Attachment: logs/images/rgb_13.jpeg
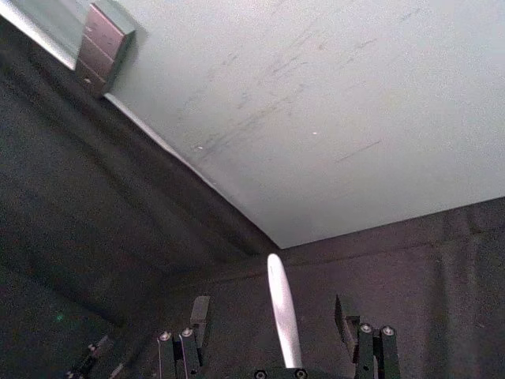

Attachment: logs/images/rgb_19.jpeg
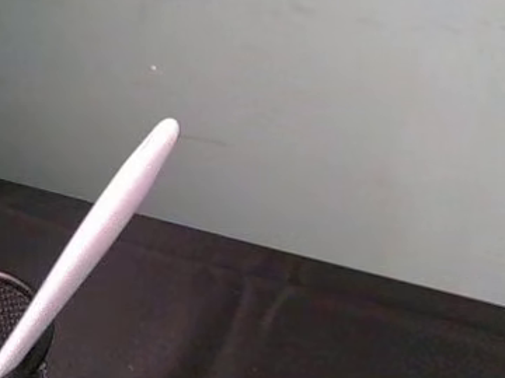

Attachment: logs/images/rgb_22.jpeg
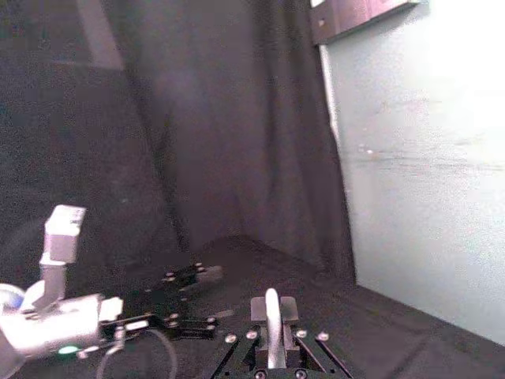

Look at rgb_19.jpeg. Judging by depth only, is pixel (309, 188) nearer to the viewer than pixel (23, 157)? Yep
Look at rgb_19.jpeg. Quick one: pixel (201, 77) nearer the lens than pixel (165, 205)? Yep
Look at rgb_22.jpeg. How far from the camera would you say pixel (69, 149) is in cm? 65.1
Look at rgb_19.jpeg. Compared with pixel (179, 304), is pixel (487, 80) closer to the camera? Nope
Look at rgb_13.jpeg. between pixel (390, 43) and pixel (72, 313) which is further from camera pixel (72, 313)
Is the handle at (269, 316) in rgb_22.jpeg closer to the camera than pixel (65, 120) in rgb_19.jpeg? Yep
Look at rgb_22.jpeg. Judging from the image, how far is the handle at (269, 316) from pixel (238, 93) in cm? 70.2
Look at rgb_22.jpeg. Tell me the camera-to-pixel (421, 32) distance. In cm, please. 59.7
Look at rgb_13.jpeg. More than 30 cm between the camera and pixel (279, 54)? Yep
